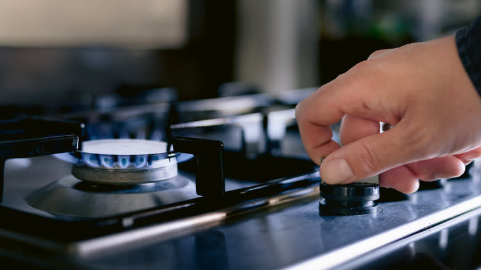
Camera distance of the stove control knob located at column 348, row 198?
Options: 38 inches | 68 inches | 122 inches | 21 inches
21 inches
How far from the camera would you say the burner ring located at column 124, row 162 is?
Options: 21 inches | 51 inches | 33 inches
21 inches
What's the range from the camera to the point at column 129, row 227?
Options: 41 inches | 19 inches
19 inches
Compute the depth of the point at column 337, row 109 in camera coordinates.
Options: 40 inches | 21 inches | 6 inches | 11 inches
21 inches
Please report the distance between the lens and the point at column 332, row 182.
Options: 10 inches | 21 inches
21 inches
